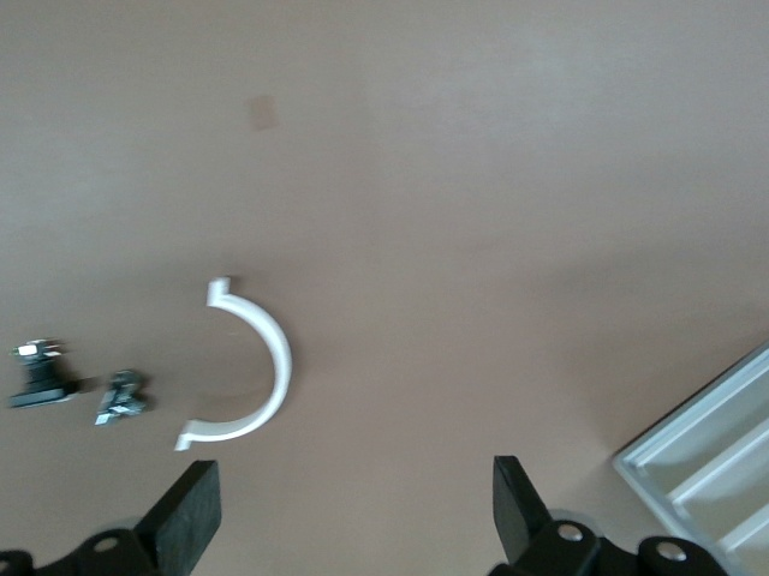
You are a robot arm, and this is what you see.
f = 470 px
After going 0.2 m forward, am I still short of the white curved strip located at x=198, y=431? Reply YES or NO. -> YES
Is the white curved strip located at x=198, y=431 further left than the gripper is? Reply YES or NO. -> YES
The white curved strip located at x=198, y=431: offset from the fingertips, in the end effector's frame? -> left by 0.193 m, down by 0.115 m and forward by 0.322 m
